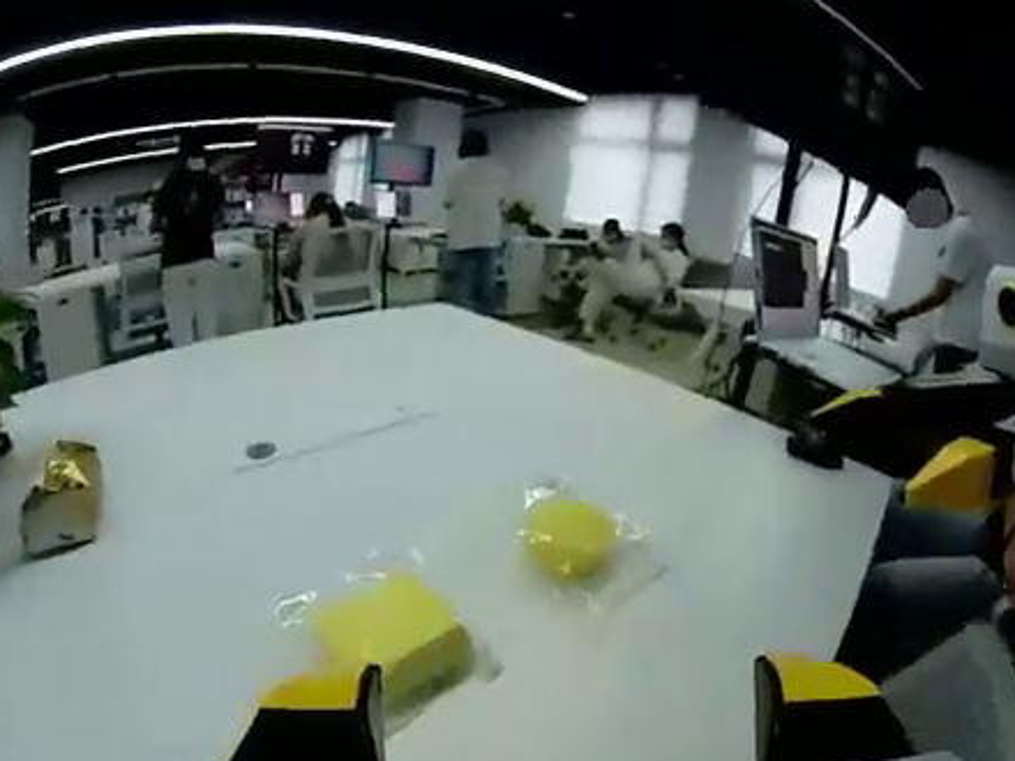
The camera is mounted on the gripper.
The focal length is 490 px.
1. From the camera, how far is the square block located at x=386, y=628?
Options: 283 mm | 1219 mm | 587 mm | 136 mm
283 mm
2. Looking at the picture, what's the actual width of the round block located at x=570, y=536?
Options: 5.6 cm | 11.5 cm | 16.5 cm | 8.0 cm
8.0 cm
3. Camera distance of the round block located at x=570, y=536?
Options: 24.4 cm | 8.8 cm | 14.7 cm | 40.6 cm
40.6 cm
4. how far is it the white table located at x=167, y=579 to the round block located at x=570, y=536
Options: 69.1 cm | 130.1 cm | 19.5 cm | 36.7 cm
36.7 cm
